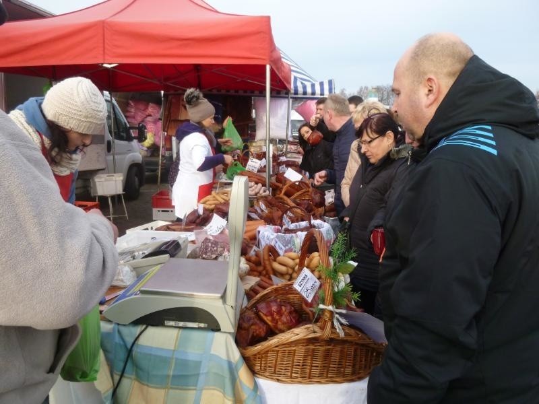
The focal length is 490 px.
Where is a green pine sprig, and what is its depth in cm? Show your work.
Location: (335, 271)
Endpoints: (336, 307), (341, 233)
Apparent span = √((341 − 336)² + (307 − 233)²) = 74 px
Real span ≈ 22.4 cm
Depth = focal length × real span ÷ apparent span = 490 × 22.4 ÷ 74 = 148.3 cm
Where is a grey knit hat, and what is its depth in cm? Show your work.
Location: (76, 106)
Endpoints: (47, 91), (106, 120)
Apparent span = √((106 − 47)² + (120 − 91)²) = 66 px
Real span ≈ 25.7 cm
Depth = focal length × real span ÷ apparent span = 490 × 25.7 ÷ 66 = 190.8 cm
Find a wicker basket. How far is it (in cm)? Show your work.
Location: (311, 340)
Endpoints: (272, 287), (342, 382)
Apparent span = √((342 − 272)² + (382 − 287)²) = 118 px
Real span ≈ 34.0 cm
Depth = focal length × real span ÷ apparent span = 490 × 34.0 ÷ 118 = 141.2 cm
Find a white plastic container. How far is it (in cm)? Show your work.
Location: (148, 238)
Endpoints: (116, 241), (193, 233)
Apparent span = √((193 − 116)² + (241 − 233)²) = 77 px
Real span ≈ 34.8 cm
Depth = focal length × real span ÷ apparent span = 490 × 34.8 ÷ 77 = 221.5 cm
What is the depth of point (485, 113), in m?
1.146
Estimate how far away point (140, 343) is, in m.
1.479
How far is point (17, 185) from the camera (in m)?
0.863
